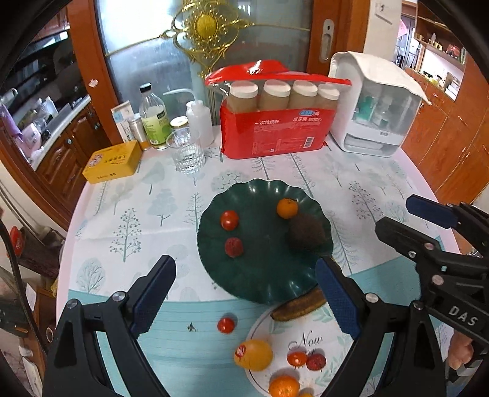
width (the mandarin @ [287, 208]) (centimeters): 4.1
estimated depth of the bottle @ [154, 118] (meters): 0.408
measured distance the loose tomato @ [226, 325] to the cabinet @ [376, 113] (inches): 23.3
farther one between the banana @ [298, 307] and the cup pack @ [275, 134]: cup pack
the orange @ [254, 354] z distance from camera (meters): 0.192
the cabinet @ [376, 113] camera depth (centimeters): 36.8
